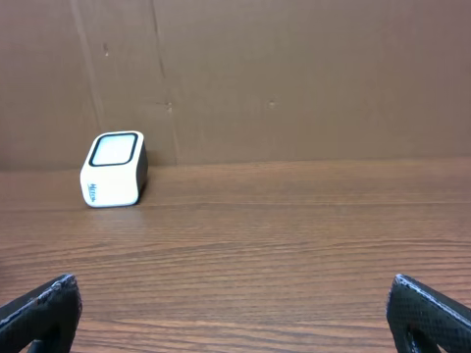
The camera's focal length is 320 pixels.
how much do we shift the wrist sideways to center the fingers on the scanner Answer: left: 18.9 centimetres
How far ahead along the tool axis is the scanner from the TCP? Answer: 38.6 centimetres
